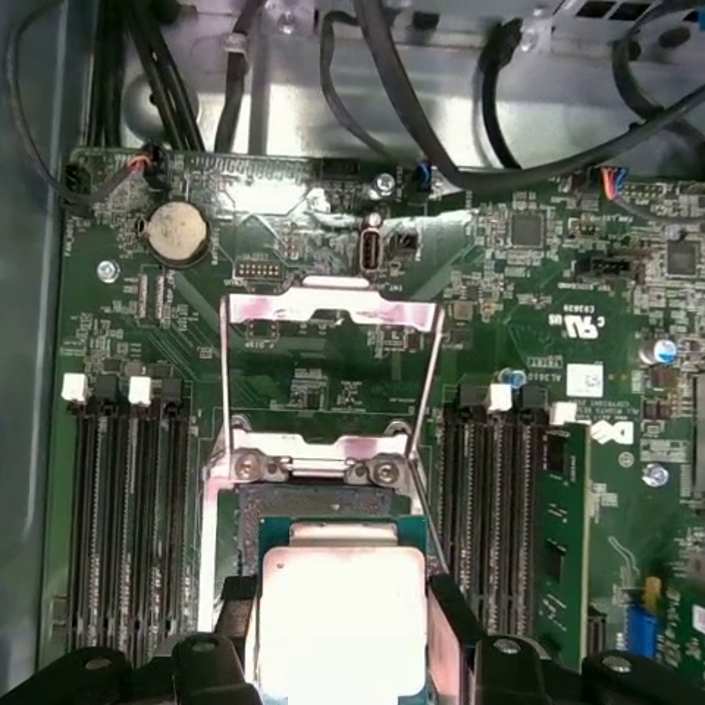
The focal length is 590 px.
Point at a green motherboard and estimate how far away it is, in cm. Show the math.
Location: (561, 294)
Endpoints: (55, 407), (698, 412)
Size in the image = √((698 - 55)² + (412 - 407)²) = 643 px
Actual size ≈ 22.5 cm
Depth = focal length · actual size / size in the image = 590 · 22.5 / 643 = 20.6 cm
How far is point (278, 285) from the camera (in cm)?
20.2
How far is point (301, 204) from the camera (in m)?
0.204
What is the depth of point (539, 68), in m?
0.225
